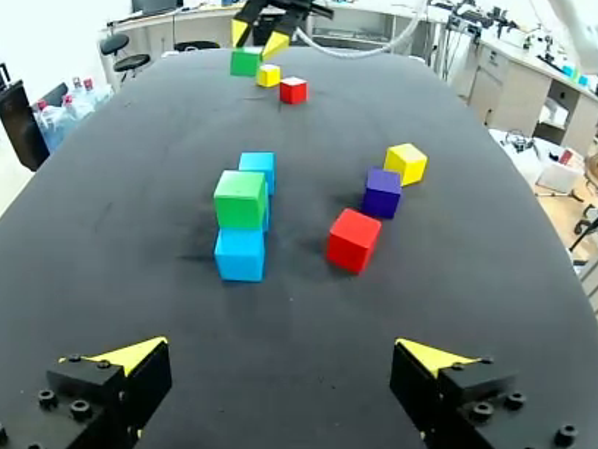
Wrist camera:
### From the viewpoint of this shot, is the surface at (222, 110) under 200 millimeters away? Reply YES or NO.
NO.

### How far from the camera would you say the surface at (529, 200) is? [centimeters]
30.7 centimeters.

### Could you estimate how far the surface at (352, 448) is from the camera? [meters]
0.140 meters.

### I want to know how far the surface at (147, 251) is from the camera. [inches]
9.2 inches.

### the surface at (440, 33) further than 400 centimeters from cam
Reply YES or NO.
NO.

